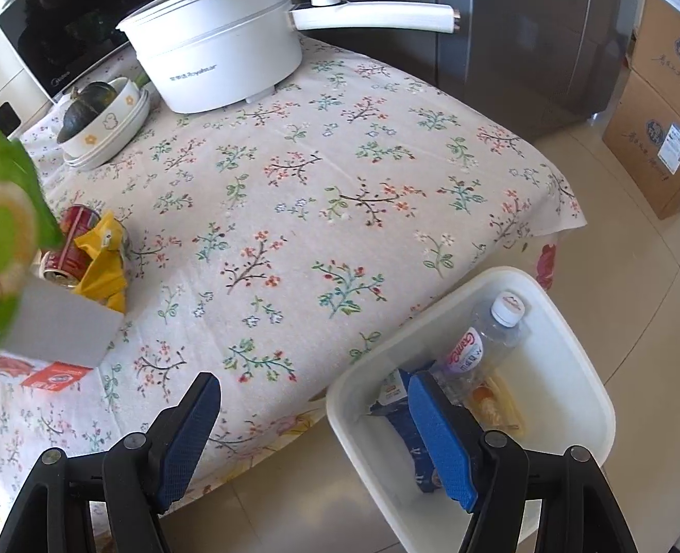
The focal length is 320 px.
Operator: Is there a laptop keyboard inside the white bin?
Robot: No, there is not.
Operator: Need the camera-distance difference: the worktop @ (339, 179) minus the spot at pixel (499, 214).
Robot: 0.038 metres.
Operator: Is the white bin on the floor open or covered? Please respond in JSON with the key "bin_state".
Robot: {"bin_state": "open"}
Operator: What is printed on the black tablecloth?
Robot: The tablecloth is white, with a floral print.
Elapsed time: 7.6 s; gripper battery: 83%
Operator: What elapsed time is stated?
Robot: 7.6 s
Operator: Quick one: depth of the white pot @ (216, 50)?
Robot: 0.274 metres.
